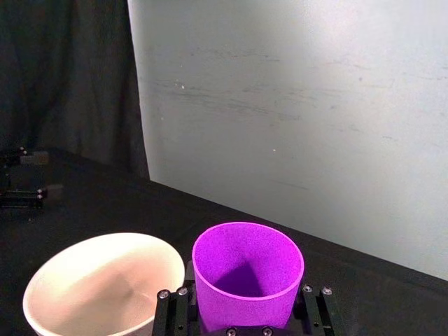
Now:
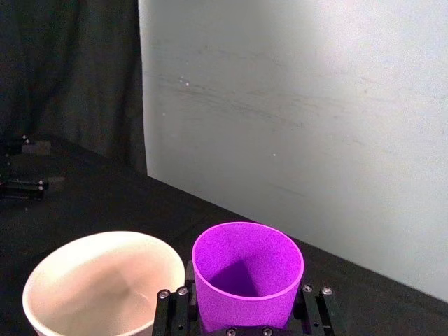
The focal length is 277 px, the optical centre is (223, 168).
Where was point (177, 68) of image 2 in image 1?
[171, 72]
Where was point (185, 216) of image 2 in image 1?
[186, 216]
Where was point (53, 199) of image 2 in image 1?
[55, 207]
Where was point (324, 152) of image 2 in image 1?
[324, 144]
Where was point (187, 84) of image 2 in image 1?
[182, 87]
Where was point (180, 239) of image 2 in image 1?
[181, 238]
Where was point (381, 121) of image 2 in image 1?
[378, 107]
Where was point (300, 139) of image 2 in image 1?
[299, 132]
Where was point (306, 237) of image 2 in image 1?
[311, 229]
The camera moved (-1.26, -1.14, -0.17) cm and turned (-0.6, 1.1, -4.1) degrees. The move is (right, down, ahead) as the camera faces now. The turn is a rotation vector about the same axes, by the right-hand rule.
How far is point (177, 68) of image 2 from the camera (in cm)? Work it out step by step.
Match in image 1: (171, 72)
Lens distortion: small
Without the rotation = (171, 72) rotated by (0.6, -1.1, 4.1) degrees = (172, 65)
Parallax in x = 172 - 177 = -5 px, too small to triangulate
Depth ≈ 85.9 cm
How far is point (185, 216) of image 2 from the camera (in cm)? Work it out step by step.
Match in image 1: (186, 216)
Lens distortion: small
Without the rotation = (186, 216) rotated by (0.6, -1.1, 4.1) degrees = (177, 210)
Parallax in x = 177 - 185 = -8 px, too small to triangulate
Depth ≈ 49.5 cm
